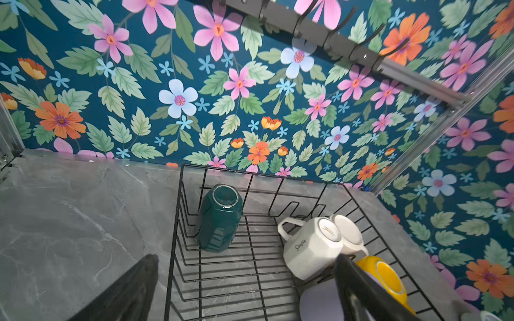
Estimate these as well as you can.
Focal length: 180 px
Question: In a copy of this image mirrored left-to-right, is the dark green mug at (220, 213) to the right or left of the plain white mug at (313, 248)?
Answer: Right.

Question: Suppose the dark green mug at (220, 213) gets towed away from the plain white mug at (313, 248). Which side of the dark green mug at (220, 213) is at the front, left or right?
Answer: Left.

